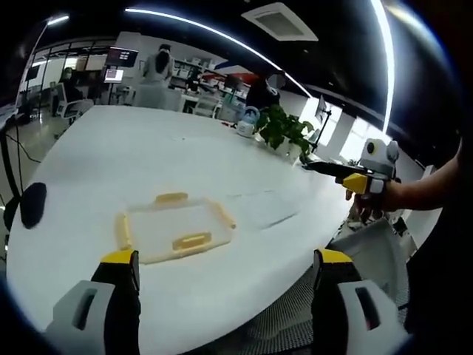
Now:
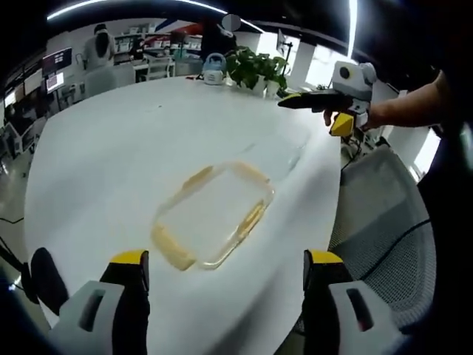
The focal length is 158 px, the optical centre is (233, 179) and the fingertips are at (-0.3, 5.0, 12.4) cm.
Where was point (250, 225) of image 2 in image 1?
[189, 248]
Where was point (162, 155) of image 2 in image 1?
[160, 174]
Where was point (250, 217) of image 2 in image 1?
[188, 240]
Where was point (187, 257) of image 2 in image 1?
[127, 242]
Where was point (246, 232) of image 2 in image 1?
[184, 253]
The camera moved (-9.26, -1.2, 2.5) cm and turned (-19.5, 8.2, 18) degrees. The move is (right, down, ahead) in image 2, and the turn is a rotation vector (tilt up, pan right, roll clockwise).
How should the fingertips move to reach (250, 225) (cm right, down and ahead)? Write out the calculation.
Match in image 1: (189, 248)
Lens distortion: small
With the camera's turn undone = (189, 248) rotated by (19.5, -8.2, -18) degrees = (184, 205)
Disparity in x = 184 - 250 = -66 px
Pixels from centre = 184 - 233 = -49 px
Depth = (focal length · move right - pixels from centre · move ahead) / disparity = (158 · (-9.26) - (-49) · 2.5) / (-66) = (-1463.08 - (-122.5)) / (-66) = -1340.58 / (-66) = 20.3 cm
Right of the camera ≈ 2.2 cm
Down from the camera ≈ 6.1 cm
From the fingertips = (right, down, depth) - fingertips = (2.2, 6.1, 20.3) - (-0.3, 5.0, 12.4) = (2.5, 1.1, 7.9) cm
Between the fingers? no
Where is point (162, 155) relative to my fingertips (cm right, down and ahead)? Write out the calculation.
Match in image 1: (160, 174)
Lens distortion: small
With the camera's turn undone = (160, 174) rotated by (19.5, -8.2, -18) degrees = (120, 146)
Disparity in x = 120 - 162 = -42 px
Pixels from centre = 120 - 233 = -113 px
Depth = (focal length · move right - pixels from centre · move ahead) / disparity = (158 · (-9.26) - (-113) · 2.5) / (-42) = (-1463.08 - (-282.5)) / (-42) = -1180.58 / (-42) = 28.1 cm
Right of the camera ≈ -13.8 cm
Down from the camera ≈ -4.6 cm
From the fingertips = (right, down, depth) - fingertips = (-13.8, -4.6, 28.1) - (-0.3, 5.0, 12.4) = (-13.5, -9.6, 15.7) cm
Between the fingers? no
